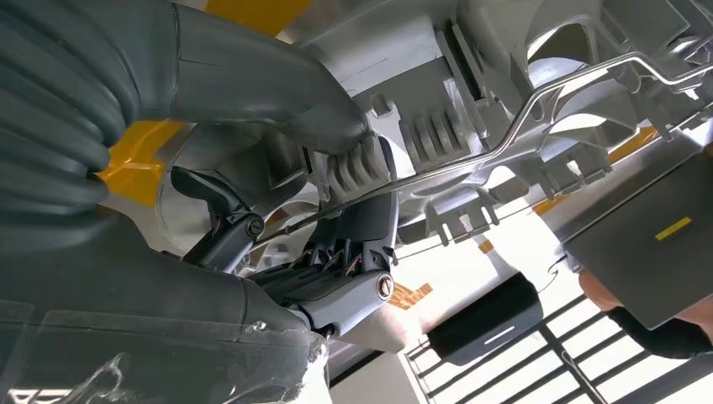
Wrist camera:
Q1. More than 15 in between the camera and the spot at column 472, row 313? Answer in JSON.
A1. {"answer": true}

